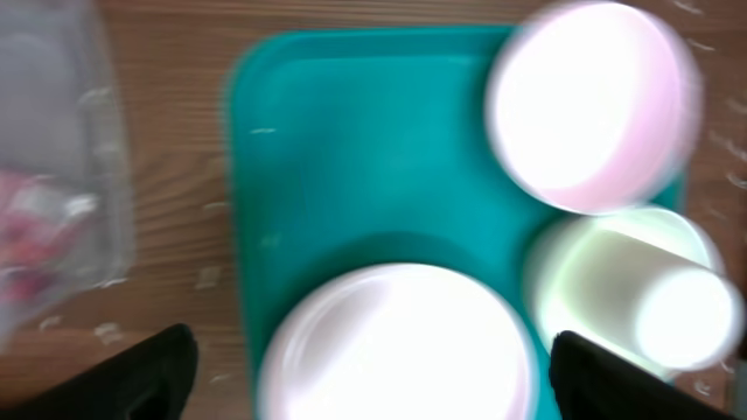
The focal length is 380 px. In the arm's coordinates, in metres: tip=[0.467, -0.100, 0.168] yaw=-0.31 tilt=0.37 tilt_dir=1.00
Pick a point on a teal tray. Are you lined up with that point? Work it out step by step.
Teal tray: at (371, 182)
Spot straight below the gripper: (349, 235)
Offset right in the image ≈ 0.016 m
Offset up in the image ≈ 0.037 m
Image right, in the arm's axes = (cos(yaw), sin(yaw)) = (cos(-0.31), sin(-0.31)) = (0.952, -0.305)
Image up, in the arm's axes = (-sin(yaw), cos(yaw)) = (0.305, 0.952)
Move = offset right * image right + offset up * image up = 0.016 * (0.952, -0.305) + 0.037 * (0.305, 0.952) = (0.027, 0.030) m
Goal = tip + move = (0.467, -0.100) + (0.027, 0.030) = (0.494, -0.070) m
Distance to move = sqrt(0.027^2 + 0.030^2) = 0.040 m
Lined up (within 0.02 m)? 0.040 >= 0.02, so no
